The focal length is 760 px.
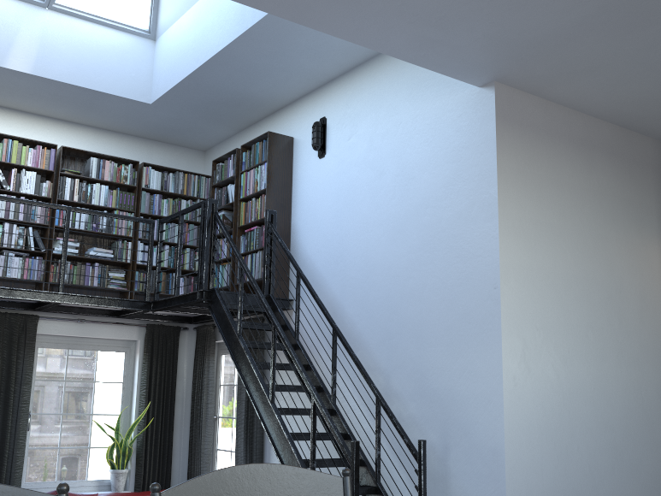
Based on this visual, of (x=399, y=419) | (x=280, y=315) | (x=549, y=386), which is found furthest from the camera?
(x=280, y=315)

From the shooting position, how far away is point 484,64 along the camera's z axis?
5.10 metres

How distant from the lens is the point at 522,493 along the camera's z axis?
490 centimetres

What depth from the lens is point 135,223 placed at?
8.31 meters

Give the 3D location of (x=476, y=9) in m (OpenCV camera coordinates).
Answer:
(0.85, -1.38, 4.40)

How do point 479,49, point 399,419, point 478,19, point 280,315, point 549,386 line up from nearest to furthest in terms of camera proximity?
point 478,19, point 479,49, point 549,386, point 399,419, point 280,315

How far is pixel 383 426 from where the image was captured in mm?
5844

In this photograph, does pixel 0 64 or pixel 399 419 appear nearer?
pixel 399 419

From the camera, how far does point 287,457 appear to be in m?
5.34

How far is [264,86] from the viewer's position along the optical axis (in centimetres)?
723

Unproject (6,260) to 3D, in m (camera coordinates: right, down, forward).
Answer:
(-3.19, 0.12, 7.39)

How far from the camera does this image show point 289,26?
6.05 metres

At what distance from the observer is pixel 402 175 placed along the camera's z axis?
6.05 meters

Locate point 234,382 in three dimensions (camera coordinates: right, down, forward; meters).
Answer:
(-1.02, 1.44, 8.09)

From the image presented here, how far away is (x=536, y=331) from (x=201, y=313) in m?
3.78

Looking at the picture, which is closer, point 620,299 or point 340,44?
point 620,299

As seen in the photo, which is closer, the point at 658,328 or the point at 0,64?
the point at 658,328

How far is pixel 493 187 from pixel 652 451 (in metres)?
2.40

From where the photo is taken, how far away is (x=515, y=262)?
5.20m

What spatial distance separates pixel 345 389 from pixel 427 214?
165 centimetres

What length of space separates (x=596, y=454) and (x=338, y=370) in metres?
2.11

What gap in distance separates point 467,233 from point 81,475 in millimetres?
5032

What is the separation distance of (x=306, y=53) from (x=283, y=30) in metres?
0.45
